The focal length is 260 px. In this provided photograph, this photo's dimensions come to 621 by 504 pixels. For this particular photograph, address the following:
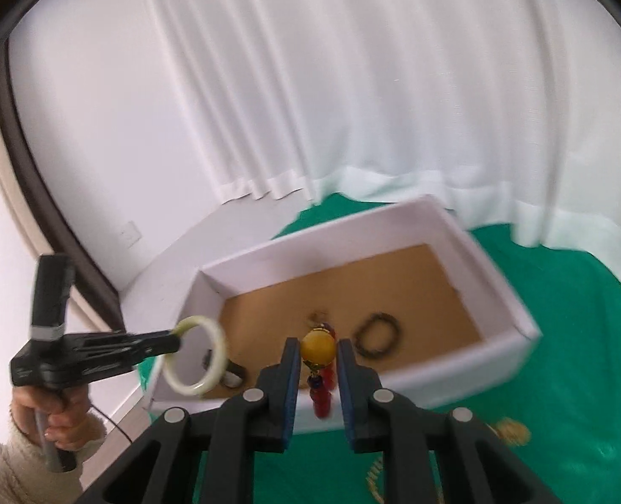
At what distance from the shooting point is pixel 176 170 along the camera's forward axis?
972 millimetres

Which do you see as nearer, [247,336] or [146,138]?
[247,336]

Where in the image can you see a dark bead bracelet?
[378, 335]

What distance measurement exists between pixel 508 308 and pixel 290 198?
0.804 m

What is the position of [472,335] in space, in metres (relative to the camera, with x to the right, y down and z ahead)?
(0.226, 0.111, 0.297)

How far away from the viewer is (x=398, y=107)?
0.472 m

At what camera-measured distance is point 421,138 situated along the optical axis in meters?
0.488

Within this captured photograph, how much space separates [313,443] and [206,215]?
42.12 inches

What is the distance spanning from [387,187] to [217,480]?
0.640 m

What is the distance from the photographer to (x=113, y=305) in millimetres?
757

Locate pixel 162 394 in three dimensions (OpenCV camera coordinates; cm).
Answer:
(-21.3, 19.5, 28.3)

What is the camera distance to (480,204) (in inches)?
17.13

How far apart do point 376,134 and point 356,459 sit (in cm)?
61.5

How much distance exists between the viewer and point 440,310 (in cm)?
34.9

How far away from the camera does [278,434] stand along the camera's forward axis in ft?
0.189

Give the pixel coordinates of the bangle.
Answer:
[222, 347]

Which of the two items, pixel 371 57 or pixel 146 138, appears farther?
pixel 146 138

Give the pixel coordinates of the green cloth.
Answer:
[575, 364]

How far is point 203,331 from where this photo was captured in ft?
1.452

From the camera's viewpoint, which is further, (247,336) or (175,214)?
(175,214)
